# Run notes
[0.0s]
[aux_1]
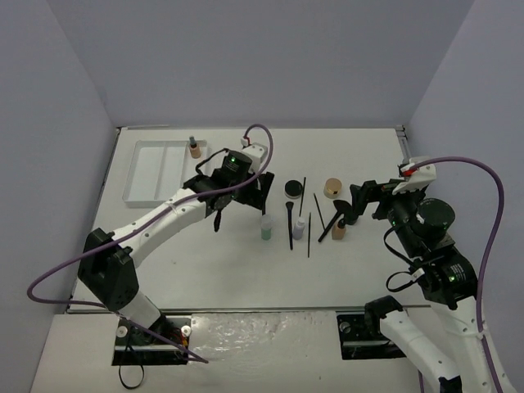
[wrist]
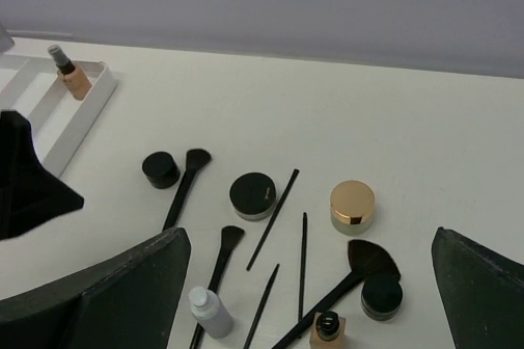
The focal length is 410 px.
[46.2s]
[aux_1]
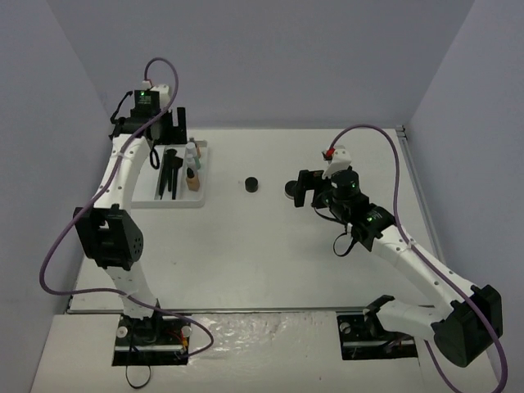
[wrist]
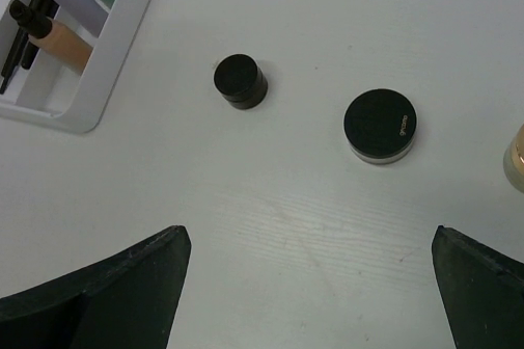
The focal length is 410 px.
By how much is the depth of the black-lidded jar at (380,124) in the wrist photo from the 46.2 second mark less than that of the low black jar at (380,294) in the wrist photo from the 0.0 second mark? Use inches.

4.2

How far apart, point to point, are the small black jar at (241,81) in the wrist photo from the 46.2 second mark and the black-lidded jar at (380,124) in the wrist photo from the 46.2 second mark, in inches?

5.4

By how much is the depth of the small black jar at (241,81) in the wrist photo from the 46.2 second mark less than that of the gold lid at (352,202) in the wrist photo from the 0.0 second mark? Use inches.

4.7

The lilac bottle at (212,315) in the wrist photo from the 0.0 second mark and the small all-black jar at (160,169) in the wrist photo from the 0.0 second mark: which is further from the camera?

small all-black jar

